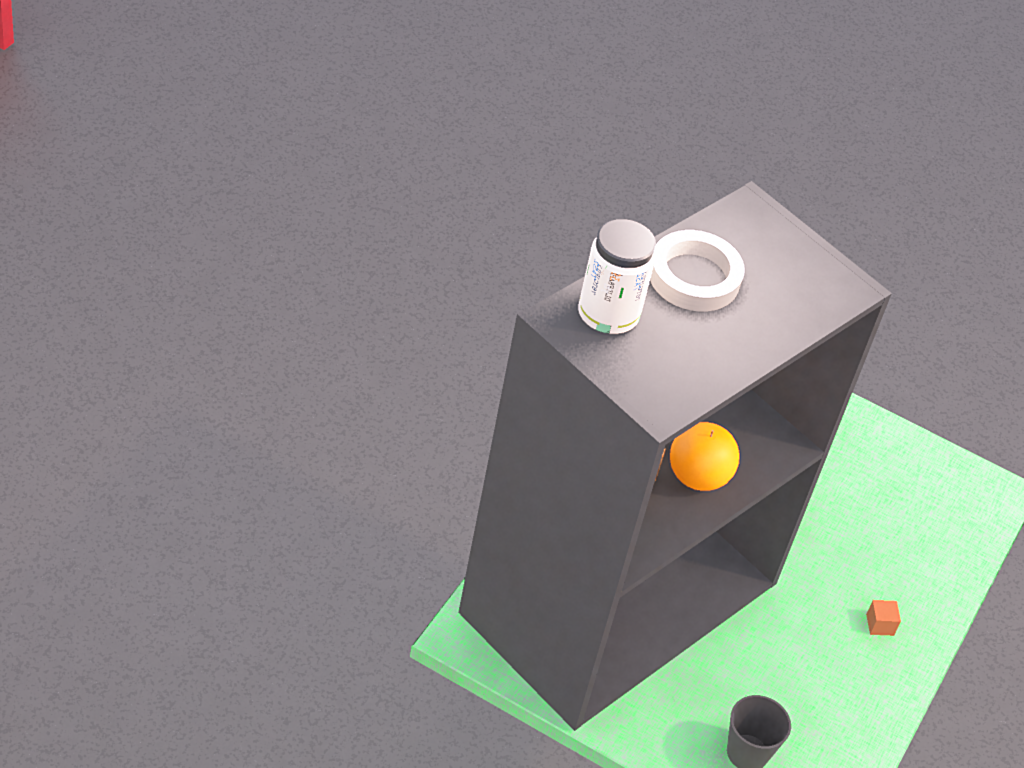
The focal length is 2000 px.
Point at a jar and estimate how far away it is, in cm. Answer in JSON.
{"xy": [617, 276], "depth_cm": 215.2}
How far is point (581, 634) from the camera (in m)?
2.44
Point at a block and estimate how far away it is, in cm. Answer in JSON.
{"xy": [883, 617], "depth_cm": 270.3}
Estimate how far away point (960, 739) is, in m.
3.73
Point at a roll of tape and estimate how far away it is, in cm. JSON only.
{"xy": [693, 293], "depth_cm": 225.1}
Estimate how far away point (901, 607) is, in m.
2.76
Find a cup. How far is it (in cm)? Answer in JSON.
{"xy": [756, 731], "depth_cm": 257.9}
